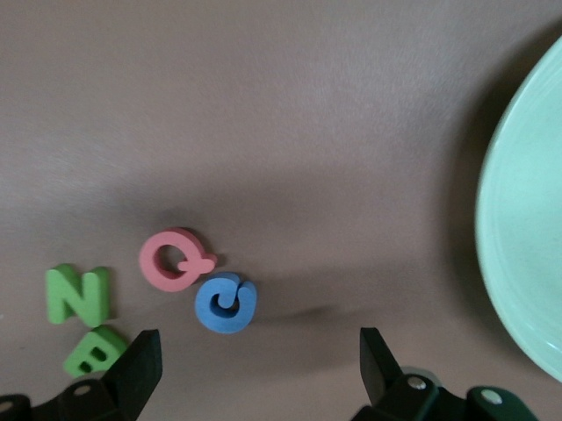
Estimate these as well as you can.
1. Need to align with the pale green plate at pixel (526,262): what's my horizontal and vertical correction? Roughly is fine. Reply in plain English.
Move 5 inches to the right and 1 inch up to align with the pale green plate.
2. Looking at this frame, should the TCP go left to align with the blue letter? True or false?
true
3. gripper cam: up or down to line up with the blue letter? Reply in plain English.
Up, toward the blue letter.
